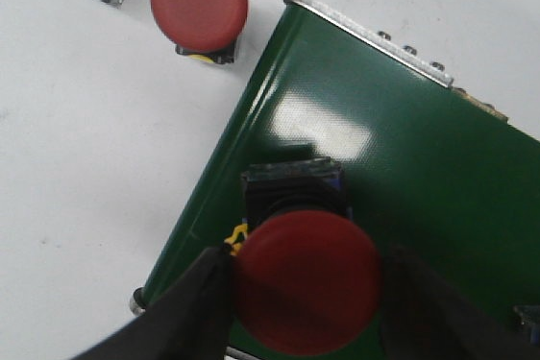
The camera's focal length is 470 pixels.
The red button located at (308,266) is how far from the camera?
about 11.8 cm

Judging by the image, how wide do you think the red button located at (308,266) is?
about 3.7 cm

